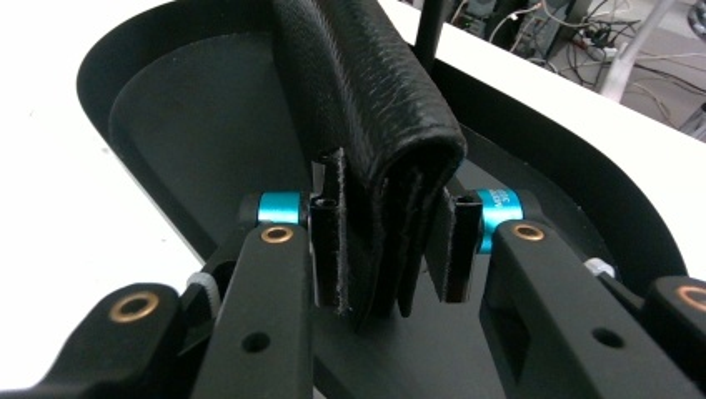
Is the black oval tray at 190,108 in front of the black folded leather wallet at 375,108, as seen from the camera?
No
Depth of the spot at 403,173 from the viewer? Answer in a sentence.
The camera depth at the spot at 403,173 is 8.6 cm.
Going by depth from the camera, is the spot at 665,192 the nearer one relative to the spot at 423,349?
No
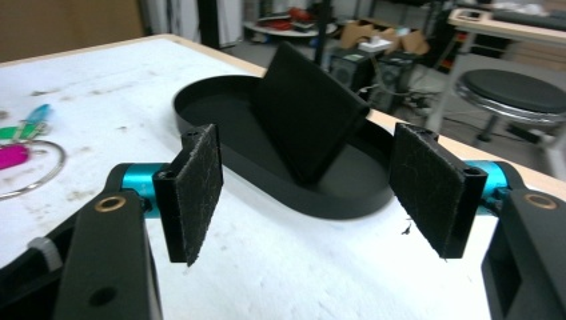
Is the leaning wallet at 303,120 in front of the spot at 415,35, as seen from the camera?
Yes
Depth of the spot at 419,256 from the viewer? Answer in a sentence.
The camera depth at the spot at 419,256 is 23.4 cm.
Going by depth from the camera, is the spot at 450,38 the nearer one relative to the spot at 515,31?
No
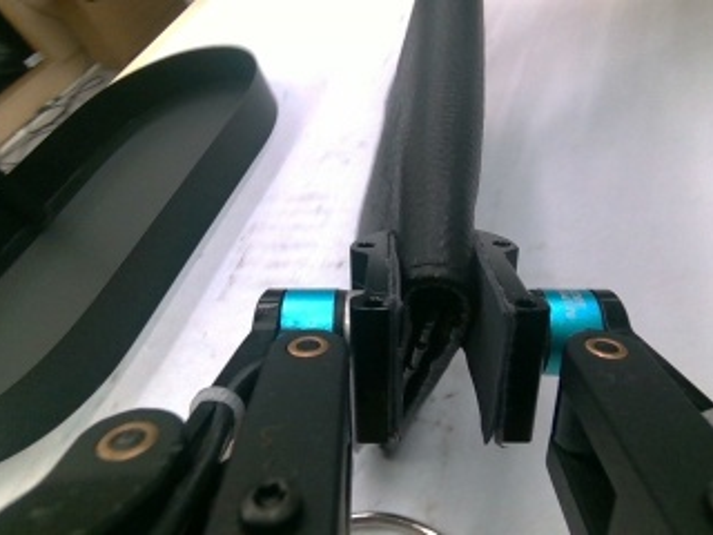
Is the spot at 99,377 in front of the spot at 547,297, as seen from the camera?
No
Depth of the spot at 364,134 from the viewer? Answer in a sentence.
The camera depth at the spot at 364,134 is 27.8 cm.
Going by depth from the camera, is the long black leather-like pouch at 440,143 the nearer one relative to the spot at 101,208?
Yes
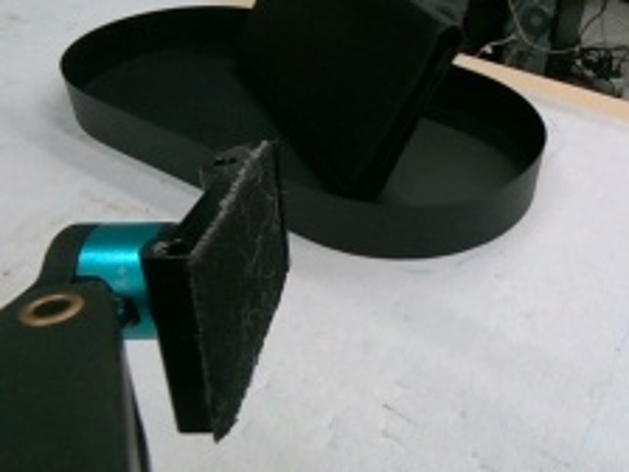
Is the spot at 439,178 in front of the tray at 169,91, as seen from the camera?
Yes
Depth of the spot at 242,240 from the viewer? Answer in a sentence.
The camera depth at the spot at 242,240 is 9.5 cm.
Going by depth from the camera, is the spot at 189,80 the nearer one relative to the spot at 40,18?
Yes
